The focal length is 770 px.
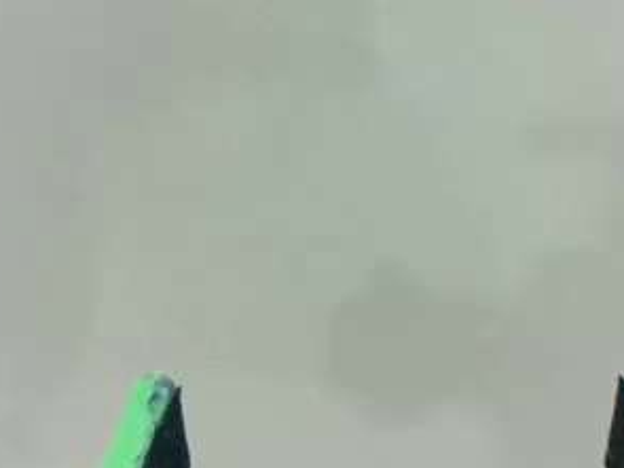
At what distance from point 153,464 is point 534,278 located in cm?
21.3

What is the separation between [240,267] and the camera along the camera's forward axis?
0.964 ft

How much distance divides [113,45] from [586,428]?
249mm

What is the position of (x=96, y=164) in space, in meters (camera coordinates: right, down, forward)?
(-0.085, -0.027, 0.294)

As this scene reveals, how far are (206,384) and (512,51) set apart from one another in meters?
0.183

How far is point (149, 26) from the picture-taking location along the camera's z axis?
0.297 meters

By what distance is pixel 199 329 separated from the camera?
292mm

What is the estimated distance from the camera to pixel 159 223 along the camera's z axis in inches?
11.55

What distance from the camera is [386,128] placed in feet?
0.982

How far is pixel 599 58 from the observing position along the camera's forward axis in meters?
0.306

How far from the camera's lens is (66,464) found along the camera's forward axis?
0.940 feet

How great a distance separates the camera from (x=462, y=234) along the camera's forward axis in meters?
0.298

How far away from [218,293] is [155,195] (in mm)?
45

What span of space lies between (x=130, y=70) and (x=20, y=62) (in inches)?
1.88

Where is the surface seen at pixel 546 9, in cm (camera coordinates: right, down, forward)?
(10.0, -9.5, 30.6)

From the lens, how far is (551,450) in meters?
0.295

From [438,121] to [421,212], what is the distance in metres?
0.037

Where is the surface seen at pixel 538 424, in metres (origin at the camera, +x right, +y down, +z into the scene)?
(0.090, 0.078, 0.295)
